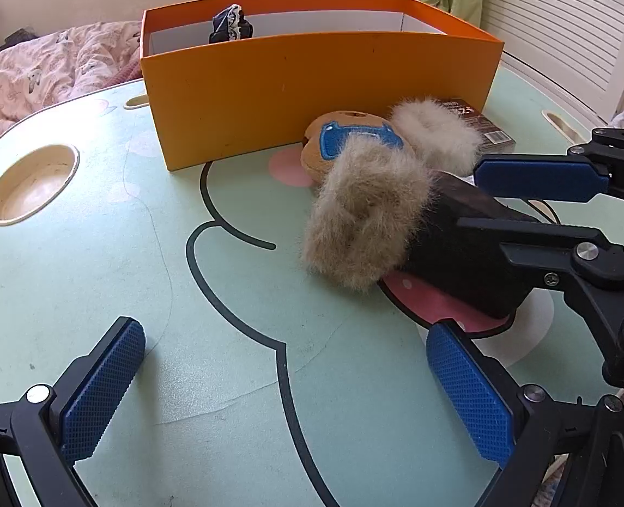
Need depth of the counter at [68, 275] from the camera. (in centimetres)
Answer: 12.2 centimetres
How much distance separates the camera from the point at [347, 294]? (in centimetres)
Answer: 13.0 centimetres
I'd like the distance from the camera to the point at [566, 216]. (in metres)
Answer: 0.169 metres
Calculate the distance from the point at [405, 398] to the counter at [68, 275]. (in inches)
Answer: 5.8 inches
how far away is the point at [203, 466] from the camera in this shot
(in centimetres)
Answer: 8.5 centimetres
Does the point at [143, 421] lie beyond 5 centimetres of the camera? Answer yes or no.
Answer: Yes
